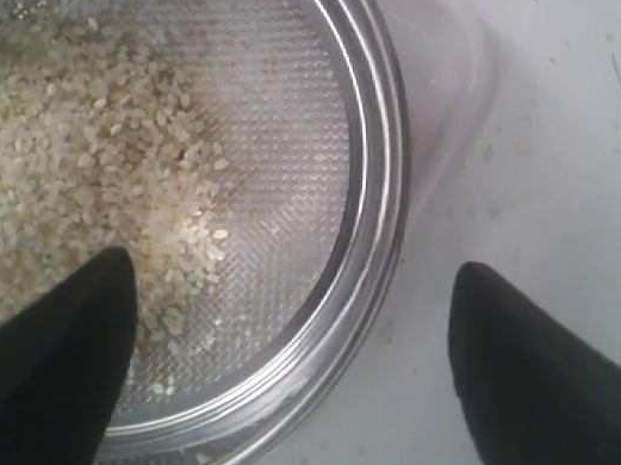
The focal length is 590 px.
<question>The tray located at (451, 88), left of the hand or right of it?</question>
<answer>right</answer>
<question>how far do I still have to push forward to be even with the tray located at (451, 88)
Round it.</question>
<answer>about 11 cm</answer>
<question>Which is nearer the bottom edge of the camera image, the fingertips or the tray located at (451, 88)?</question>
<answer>the fingertips</answer>
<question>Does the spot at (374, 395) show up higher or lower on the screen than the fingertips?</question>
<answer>lower</answer>
